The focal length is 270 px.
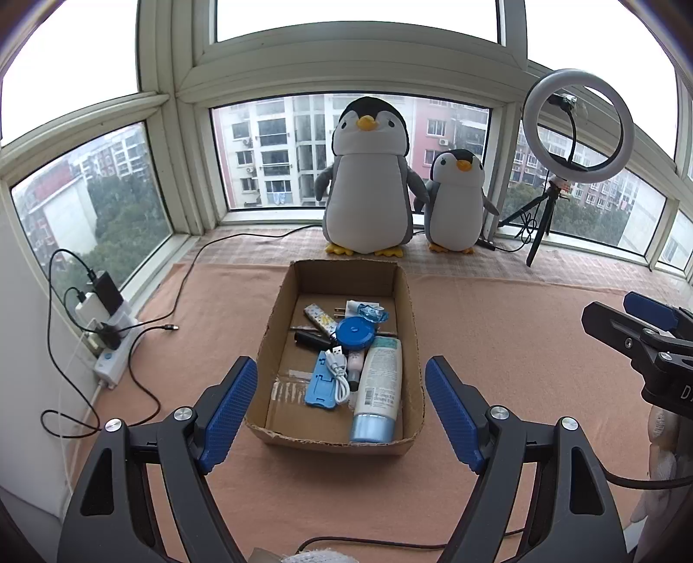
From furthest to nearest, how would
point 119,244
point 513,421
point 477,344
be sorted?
point 119,244 → point 477,344 → point 513,421

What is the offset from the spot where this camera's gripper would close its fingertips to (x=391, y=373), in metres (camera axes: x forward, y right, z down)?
(0.154, 0.055, 0.061)

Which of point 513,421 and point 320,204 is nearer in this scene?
point 513,421

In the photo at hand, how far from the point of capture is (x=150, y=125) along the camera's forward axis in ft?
1.27

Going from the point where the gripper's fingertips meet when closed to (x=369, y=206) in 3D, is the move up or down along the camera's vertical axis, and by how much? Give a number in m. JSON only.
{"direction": "up", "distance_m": 0.183}

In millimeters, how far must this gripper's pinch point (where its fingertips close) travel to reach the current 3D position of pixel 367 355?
195

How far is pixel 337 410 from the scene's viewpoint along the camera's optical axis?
11.11 inches

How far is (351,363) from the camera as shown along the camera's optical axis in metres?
0.31

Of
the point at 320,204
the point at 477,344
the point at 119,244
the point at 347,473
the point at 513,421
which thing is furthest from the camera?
the point at 320,204

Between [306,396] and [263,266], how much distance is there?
0.943ft

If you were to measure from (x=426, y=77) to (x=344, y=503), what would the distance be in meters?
0.64

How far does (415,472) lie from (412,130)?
59.5cm

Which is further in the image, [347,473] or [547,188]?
[547,188]

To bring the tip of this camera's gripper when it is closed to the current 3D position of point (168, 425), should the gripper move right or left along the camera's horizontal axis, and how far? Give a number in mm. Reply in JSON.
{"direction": "left", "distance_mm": 54}

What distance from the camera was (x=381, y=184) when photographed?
17.36 inches

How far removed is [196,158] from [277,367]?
19.98 inches

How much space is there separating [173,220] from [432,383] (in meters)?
0.68

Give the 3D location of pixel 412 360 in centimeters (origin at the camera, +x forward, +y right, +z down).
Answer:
(27.9, 7.7, 7.8)

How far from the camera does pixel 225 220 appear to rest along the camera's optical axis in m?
0.63

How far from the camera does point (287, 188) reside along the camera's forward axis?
611mm

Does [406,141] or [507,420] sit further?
[406,141]

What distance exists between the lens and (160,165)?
456 millimetres

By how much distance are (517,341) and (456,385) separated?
354 millimetres

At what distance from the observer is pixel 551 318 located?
0.38 m

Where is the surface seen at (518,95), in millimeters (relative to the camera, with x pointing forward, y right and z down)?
(330, 346, -380)

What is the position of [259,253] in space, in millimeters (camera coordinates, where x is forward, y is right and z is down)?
(538, -173, -74)

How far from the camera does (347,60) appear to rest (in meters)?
0.35
